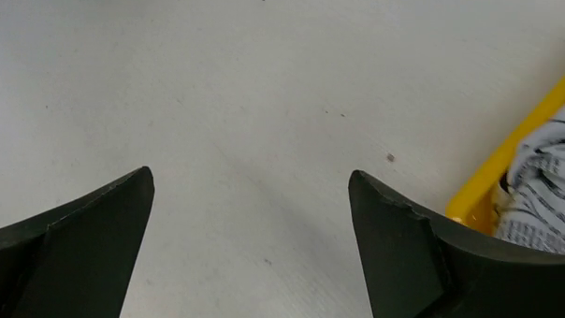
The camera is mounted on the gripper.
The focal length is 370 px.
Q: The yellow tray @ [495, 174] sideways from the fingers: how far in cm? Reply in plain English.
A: Just about 14.9 cm right.
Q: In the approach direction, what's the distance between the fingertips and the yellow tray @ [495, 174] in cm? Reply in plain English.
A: Something like 4.4 cm.
